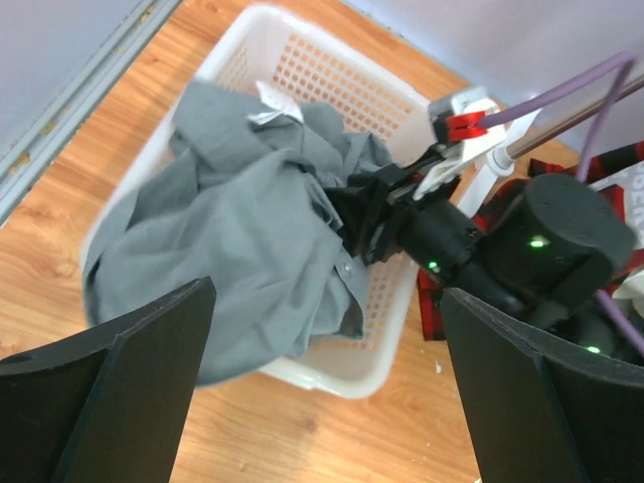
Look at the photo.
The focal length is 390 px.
The nearer to the camera, of the point at (84, 452) and the point at (560, 301), is the point at (84, 452).
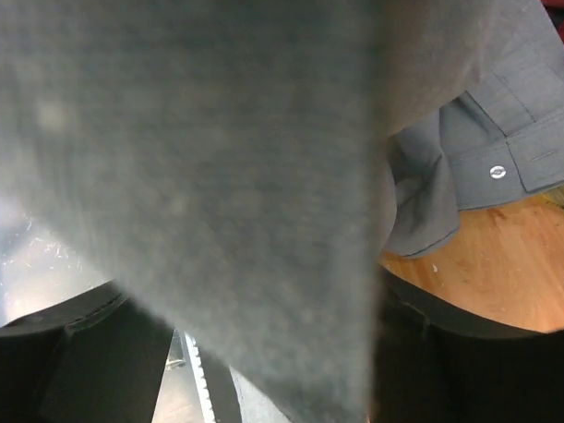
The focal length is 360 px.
The nearer to the camera, of the point at (106, 384) and the point at (0, 273), is the point at (106, 384).
